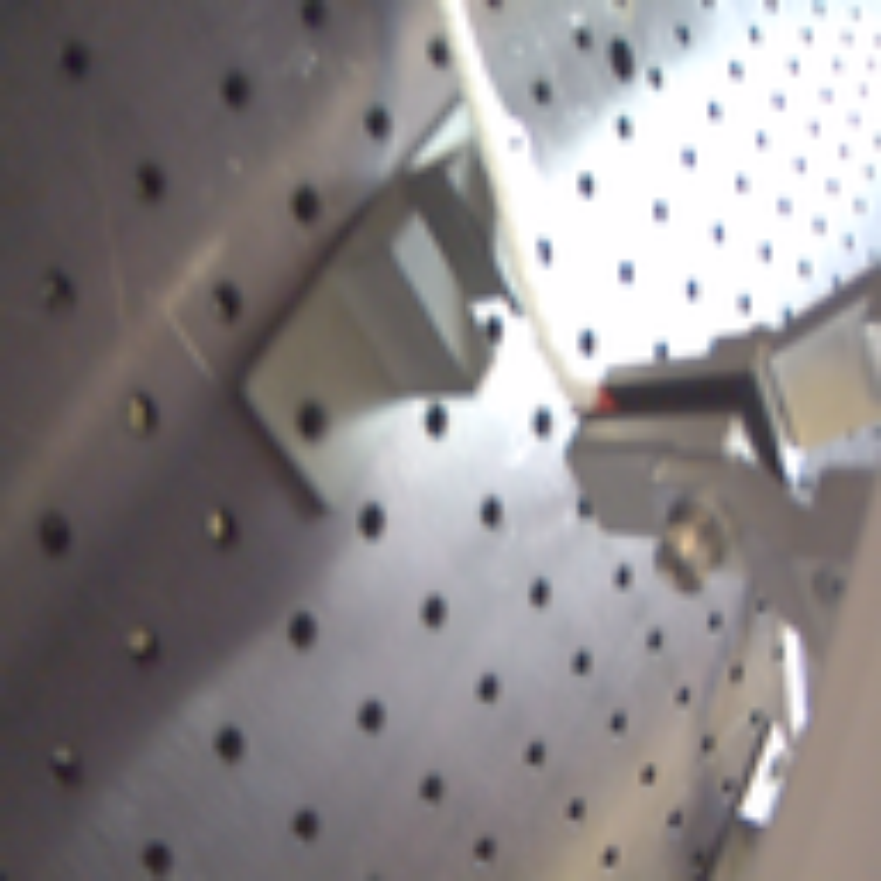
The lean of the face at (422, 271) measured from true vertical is 89°.
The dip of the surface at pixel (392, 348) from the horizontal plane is 88°.
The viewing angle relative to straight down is 35°.
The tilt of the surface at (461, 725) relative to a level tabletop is 0°.
